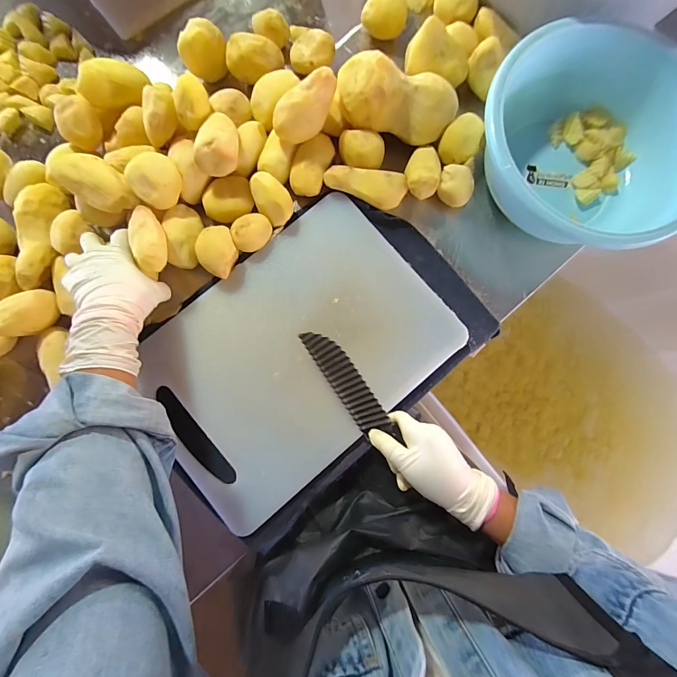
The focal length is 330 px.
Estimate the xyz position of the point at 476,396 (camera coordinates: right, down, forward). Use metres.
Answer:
(0.403, 0.170, 0.970)

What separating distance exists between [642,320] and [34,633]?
1.262m

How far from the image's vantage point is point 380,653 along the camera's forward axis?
0.216 meters

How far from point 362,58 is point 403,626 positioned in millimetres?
552

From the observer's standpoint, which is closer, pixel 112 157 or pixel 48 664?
pixel 48 664

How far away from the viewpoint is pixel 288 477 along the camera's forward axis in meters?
0.419

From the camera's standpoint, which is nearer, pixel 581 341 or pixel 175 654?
pixel 175 654

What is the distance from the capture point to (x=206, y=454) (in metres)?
0.423

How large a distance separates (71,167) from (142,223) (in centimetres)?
9.3

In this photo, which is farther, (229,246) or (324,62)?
(324,62)

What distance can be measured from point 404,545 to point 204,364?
1.075ft

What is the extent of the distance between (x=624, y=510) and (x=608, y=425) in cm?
22.8

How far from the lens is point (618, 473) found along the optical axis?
0.926 meters

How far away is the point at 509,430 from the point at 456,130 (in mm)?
805

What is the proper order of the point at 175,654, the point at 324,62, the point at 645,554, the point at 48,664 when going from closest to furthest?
the point at 48,664 < the point at 175,654 < the point at 324,62 < the point at 645,554

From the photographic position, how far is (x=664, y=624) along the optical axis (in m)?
0.195

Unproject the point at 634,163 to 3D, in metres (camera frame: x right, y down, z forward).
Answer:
(0.410, -0.242, 0.459)

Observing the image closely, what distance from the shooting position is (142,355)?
1.395ft

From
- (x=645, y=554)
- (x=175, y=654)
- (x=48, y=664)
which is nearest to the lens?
(x=48, y=664)

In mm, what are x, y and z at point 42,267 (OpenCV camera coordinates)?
(-373, -90, 419)

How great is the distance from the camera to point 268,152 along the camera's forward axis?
1.445ft

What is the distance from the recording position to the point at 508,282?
46.8 cm

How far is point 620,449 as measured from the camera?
925mm
